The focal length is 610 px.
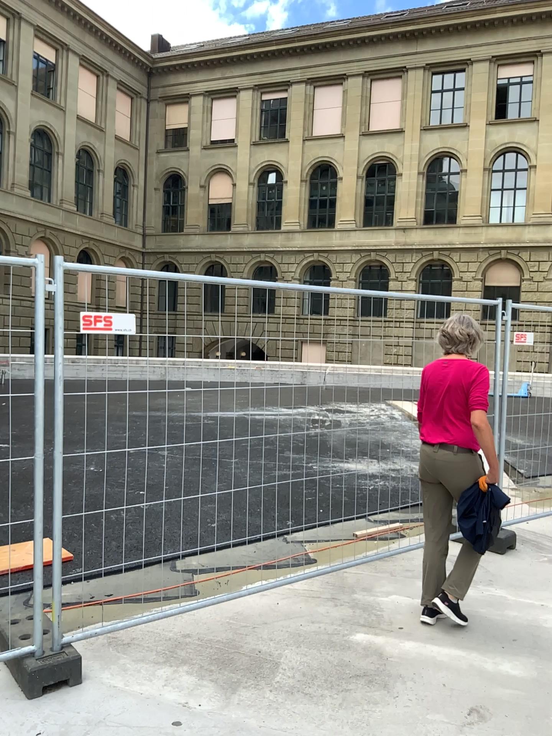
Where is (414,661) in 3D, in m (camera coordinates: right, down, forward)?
(0.69, 1.49, 3.09)

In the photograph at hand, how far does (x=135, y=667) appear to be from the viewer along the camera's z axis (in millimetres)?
2992

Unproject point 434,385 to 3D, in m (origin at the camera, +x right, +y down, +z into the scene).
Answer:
(0.88, 0.11, 3.45)

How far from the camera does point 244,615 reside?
11.7ft

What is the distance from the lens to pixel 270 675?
2949 mm

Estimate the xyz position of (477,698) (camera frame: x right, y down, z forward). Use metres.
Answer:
(0.91, 1.51, 2.78)

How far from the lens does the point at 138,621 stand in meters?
3.46

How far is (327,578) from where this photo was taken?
4.15 metres

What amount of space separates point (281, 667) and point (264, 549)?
160 cm

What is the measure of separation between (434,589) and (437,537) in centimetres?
31

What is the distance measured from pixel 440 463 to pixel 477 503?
344 mm

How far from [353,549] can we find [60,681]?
8.03ft

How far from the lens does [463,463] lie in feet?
11.1

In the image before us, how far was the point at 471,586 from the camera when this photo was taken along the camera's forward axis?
13.3 ft

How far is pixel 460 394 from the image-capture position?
3.42 meters

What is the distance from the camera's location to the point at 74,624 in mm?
3406
